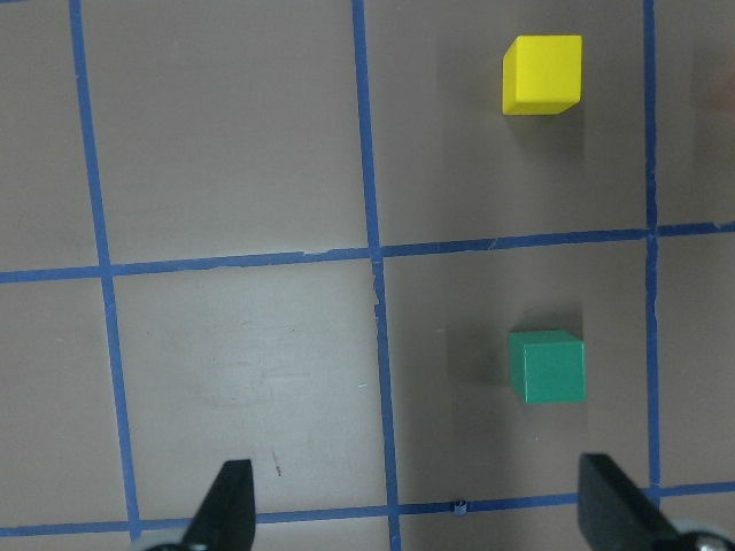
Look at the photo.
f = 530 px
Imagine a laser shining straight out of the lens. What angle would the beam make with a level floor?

Approximately 84°.

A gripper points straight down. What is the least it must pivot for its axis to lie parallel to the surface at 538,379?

Approximately 89°.

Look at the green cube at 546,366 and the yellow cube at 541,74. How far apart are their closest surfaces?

Approximately 179 millimetres.

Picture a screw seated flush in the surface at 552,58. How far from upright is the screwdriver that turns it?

Approximately 1°.

